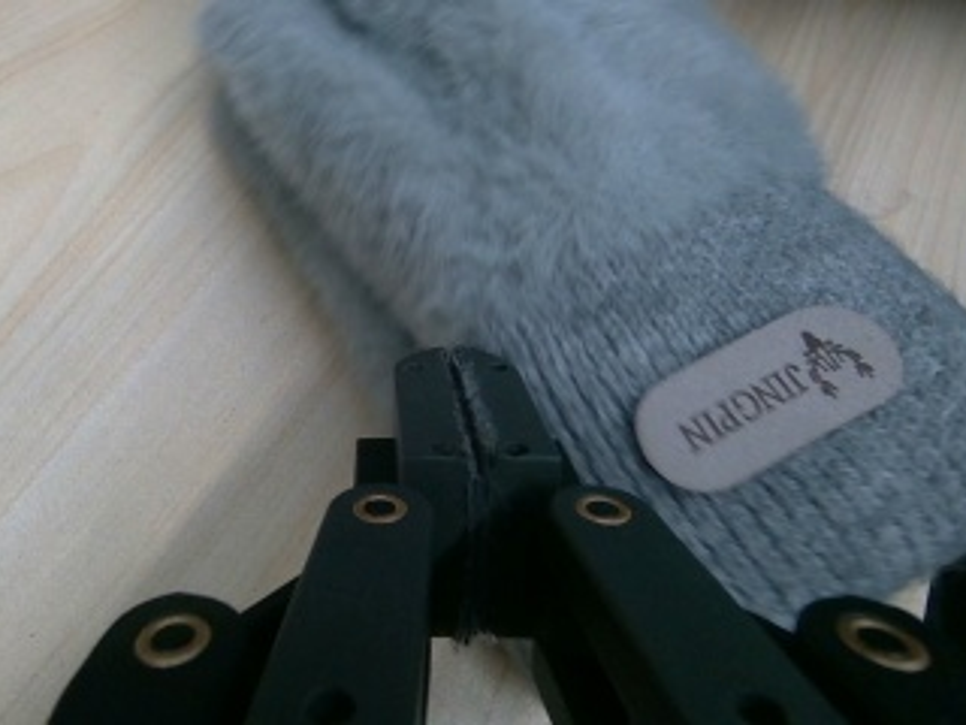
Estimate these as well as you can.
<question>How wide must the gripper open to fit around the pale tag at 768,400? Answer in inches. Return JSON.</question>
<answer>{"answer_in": 0.8}</answer>
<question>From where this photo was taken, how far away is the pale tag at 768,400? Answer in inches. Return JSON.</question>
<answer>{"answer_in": 4.2}</answer>
